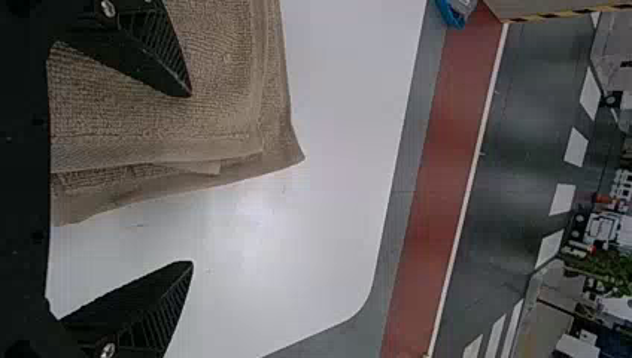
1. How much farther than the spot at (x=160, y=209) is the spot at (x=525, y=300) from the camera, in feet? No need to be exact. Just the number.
17
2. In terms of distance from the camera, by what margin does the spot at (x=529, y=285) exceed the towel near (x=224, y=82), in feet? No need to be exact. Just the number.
17
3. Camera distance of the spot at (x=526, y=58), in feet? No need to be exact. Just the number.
10
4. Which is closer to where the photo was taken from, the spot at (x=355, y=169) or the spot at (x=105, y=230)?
spot at (x=105, y=230)
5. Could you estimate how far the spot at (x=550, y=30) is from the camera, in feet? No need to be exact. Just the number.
11
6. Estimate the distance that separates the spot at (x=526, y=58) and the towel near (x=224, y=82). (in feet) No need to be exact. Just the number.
12
